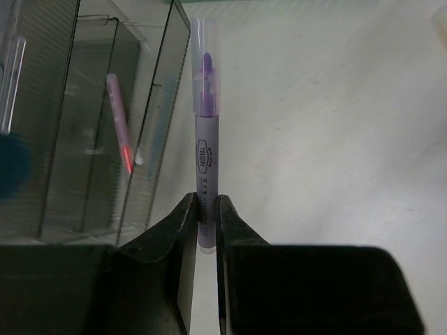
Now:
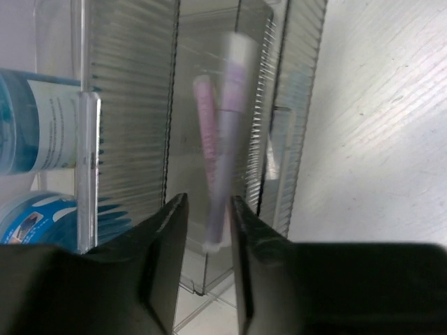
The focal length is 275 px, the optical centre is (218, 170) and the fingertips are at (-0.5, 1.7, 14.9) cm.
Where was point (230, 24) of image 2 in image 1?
[107, 49]
